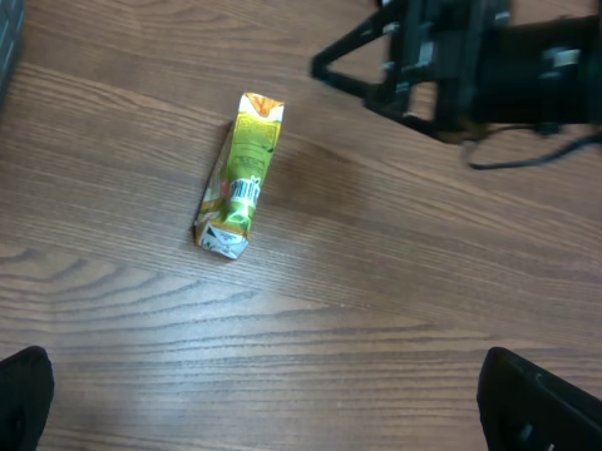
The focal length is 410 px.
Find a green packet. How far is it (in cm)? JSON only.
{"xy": [225, 218], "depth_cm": 30.8}
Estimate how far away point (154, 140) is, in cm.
36.4
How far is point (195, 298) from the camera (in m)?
0.334
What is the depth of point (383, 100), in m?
0.236
